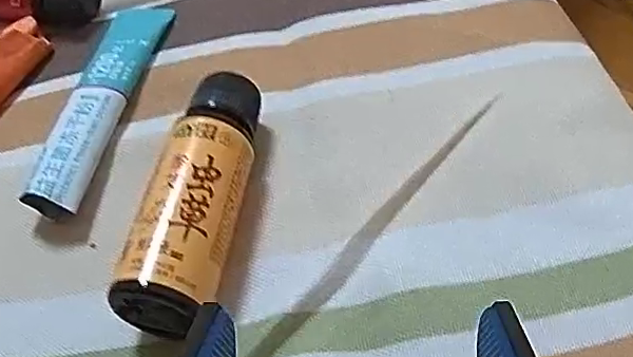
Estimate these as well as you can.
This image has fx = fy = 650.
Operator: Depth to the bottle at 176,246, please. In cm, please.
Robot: 13.8 cm
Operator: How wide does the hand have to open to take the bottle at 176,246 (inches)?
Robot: 0.9 in
